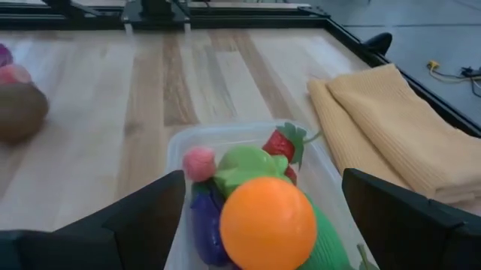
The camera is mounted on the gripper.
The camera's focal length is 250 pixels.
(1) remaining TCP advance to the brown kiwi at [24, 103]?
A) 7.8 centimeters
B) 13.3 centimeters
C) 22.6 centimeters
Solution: B
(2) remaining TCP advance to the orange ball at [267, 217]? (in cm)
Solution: 0.5 centimeters
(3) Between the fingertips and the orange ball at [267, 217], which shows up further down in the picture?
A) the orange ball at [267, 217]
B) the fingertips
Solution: A
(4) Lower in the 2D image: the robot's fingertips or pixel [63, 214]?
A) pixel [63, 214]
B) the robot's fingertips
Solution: A
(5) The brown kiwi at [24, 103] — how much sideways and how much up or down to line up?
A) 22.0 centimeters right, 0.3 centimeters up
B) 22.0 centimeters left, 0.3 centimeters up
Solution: B
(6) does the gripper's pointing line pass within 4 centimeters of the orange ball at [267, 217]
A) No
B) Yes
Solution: B
